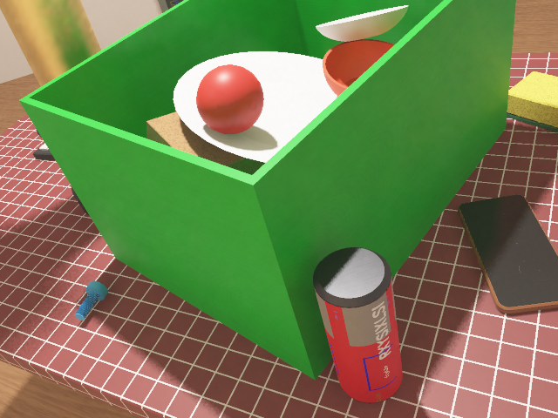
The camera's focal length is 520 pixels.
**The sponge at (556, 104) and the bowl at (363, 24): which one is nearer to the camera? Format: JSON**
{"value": "bowl"}

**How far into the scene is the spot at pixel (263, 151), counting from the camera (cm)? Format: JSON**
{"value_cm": 46.0}

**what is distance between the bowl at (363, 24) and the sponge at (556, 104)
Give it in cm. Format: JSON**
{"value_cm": 25.7}

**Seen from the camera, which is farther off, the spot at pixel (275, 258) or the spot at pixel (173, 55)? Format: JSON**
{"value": "spot at pixel (173, 55)"}

